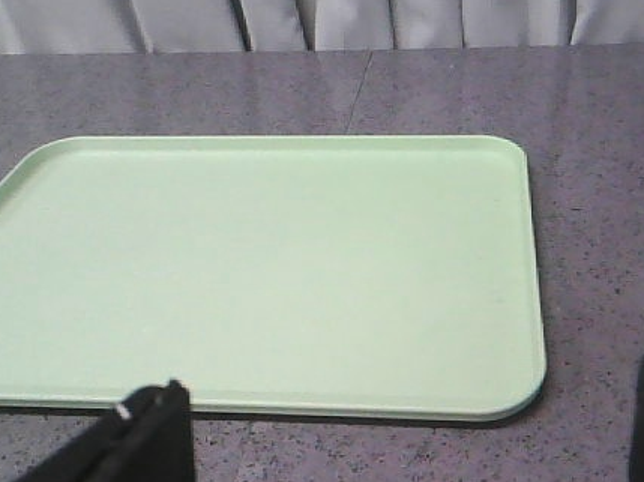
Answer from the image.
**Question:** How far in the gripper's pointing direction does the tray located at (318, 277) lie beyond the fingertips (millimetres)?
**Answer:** 301mm.

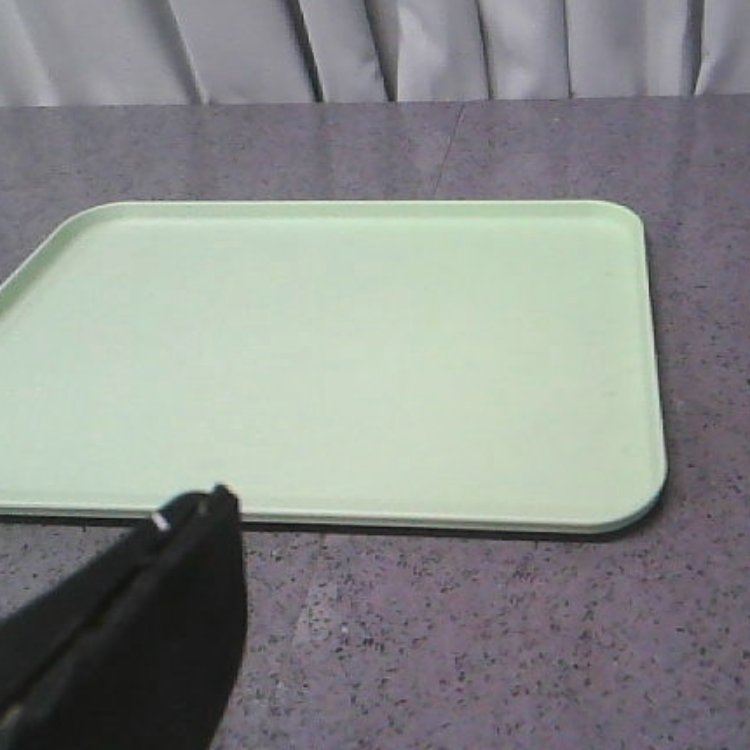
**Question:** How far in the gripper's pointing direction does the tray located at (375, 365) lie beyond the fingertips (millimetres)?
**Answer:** 301mm.

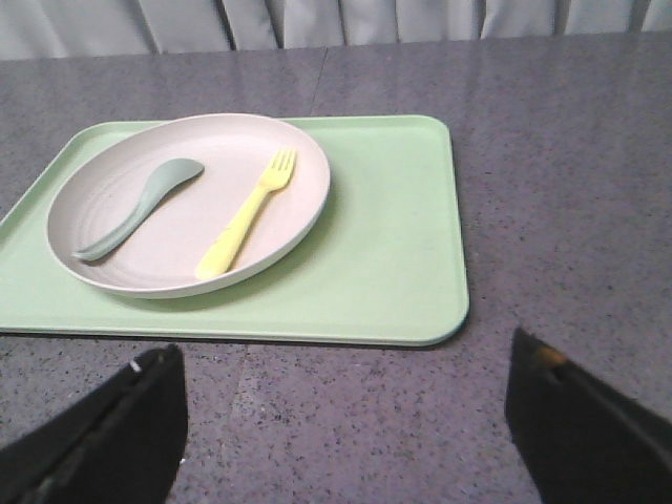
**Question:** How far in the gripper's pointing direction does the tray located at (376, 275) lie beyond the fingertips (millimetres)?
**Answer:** 236mm.

